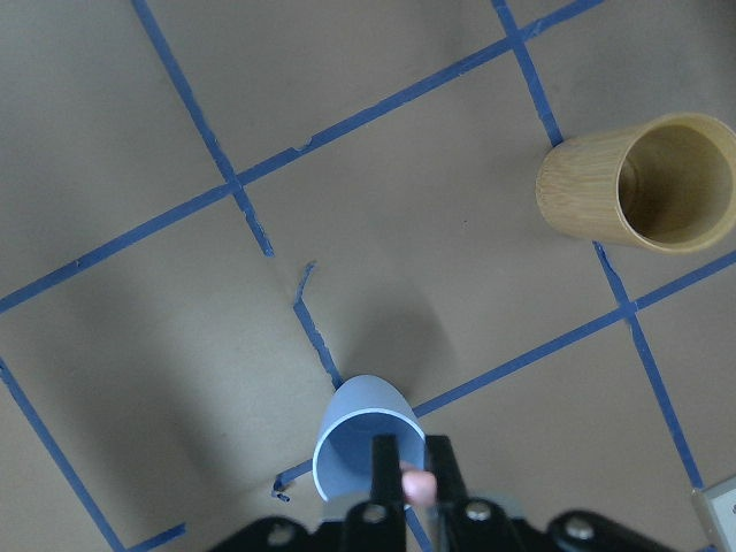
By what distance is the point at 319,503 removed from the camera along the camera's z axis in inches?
18.33

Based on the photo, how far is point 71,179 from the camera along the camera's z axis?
412 mm

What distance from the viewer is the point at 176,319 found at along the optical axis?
0.43 meters

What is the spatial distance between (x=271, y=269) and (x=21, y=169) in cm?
20.5

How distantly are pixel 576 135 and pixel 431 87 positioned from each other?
121mm

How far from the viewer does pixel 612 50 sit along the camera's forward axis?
1.355 feet

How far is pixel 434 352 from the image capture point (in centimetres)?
44.7

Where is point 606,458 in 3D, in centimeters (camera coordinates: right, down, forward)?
(20.8, 16.0, 47.0)

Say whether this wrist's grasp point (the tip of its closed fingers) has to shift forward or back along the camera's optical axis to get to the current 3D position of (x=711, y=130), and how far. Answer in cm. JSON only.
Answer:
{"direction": "forward", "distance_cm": 14.6}

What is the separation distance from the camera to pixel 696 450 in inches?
18.61

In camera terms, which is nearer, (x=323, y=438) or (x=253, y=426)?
(x=323, y=438)

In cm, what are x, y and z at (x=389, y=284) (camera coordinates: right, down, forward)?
(1.5, 0.7, 43.6)

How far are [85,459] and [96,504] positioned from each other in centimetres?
4.2

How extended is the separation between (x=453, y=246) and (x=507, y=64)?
0.477ft

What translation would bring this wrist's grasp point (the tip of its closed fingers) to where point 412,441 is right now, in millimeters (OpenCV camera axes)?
(17, 57, 211)

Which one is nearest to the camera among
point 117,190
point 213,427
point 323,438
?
point 323,438

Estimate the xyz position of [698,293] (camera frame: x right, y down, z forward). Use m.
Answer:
(0.276, 0.015, 0.449)

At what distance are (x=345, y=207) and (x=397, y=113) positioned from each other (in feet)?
0.27

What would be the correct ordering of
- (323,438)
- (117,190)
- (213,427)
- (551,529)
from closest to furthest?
(551,529), (323,438), (117,190), (213,427)

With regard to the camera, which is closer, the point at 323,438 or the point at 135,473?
the point at 323,438

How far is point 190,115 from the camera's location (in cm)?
40.8

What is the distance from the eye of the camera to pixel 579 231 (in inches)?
15.16

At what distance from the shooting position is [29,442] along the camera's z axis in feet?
1.46

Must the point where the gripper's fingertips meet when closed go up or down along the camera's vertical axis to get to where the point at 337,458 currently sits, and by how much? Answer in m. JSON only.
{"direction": "down", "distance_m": 0.076}

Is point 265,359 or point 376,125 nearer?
point 376,125

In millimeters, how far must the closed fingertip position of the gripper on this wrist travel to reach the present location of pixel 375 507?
48

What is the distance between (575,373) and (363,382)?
0.603 feet
